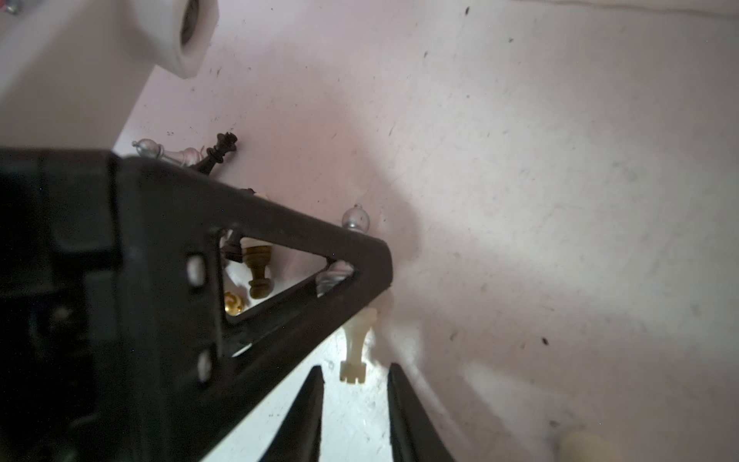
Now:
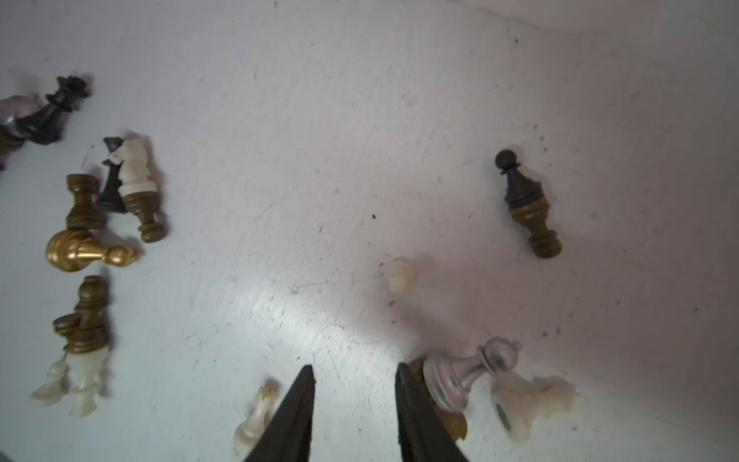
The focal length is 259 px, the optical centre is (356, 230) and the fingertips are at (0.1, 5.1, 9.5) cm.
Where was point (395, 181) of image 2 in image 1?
[591, 294]
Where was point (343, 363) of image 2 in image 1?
out of view
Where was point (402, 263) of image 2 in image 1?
[597, 441]
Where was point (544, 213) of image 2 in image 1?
out of view
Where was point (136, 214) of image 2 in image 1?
[250, 266]
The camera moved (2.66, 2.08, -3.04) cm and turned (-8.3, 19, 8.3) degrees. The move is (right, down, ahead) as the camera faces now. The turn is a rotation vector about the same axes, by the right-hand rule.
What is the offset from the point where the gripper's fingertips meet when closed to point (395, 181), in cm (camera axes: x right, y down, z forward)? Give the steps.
Same point in image 1: (591, 294)
Lens distortion: small
Without the rotation = (591, 294) rotated by (8.3, -19, -8.3) degrees = (468, 225)
Disparity in x = 468 - 395 = 73 px
Pixels from centre = 468 - 356 = 112 px
Depth = (focal length * move right - pixels from centre * move ahead) / disparity = (259 * 2.66 - 112 * (-3.04)) / 73 = (688.94 - (-340.48)) / 73 = 1029.42 / 73 = 14.1 cm
Right of the camera: about 2.1 cm
Down from the camera: about -2.5 cm
From the fingertips = (right, down, depth) - fingertips = (2.1, -2.5, 14.1) - (0.1, 5.1, 9.5) = (2.0, -7.6, 4.6) cm
Between the fingers? no
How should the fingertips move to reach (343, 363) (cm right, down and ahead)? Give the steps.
Same point in image 1: out of view, so can't triangulate
Estimated depth: about 14.7 cm
Right of the camera: about -0.7 cm
Down from the camera: about 7.0 cm
From the fingertips = (right, down, depth) - fingertips = (-0.7, 7.0, 14.7) - (0.1, 5.1, 9.5) = (-0.8, 1.9, 5.2) cm
Between the fingers? no
